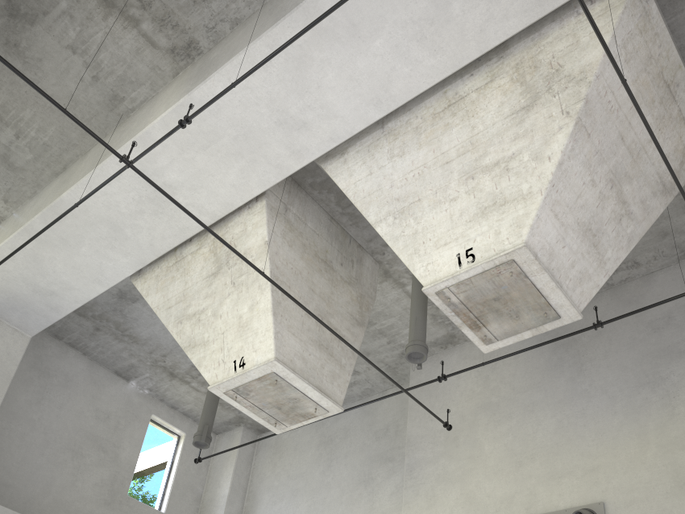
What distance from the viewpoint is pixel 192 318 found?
8970mm

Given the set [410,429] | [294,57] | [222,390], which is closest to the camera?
[294,57]

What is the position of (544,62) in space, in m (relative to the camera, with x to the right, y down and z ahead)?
(1.88, -1.79, 6.93)

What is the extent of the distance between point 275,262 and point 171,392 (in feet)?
20.6

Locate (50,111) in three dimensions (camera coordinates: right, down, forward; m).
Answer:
(-3.60, -1.76, 9.17)

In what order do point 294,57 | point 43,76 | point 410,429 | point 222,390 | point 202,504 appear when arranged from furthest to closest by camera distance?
point 202,504, point 410,429, point 43,76, point 222,390, point 294,57

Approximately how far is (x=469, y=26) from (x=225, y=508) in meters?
9.72

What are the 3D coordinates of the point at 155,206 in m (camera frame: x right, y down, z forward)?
(-2.34, -0.61, 9.07)

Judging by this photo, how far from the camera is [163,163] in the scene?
8575 millimetres

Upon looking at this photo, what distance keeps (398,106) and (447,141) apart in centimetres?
71

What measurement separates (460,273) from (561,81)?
1.94 metres

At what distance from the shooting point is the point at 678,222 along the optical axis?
934 cm

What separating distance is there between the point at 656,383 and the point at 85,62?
7.92 meters

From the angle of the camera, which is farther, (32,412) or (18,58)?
(32,412)

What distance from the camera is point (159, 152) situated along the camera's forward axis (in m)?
8.46

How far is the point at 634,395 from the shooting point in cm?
892

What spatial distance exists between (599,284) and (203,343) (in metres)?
4.62

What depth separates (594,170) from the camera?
6.71 m

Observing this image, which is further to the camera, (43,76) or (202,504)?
(202,504)

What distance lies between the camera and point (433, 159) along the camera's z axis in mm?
7392

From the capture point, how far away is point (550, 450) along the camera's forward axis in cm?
920

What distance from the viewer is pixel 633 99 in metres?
5.84

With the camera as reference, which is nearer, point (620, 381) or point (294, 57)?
point (294, 57)
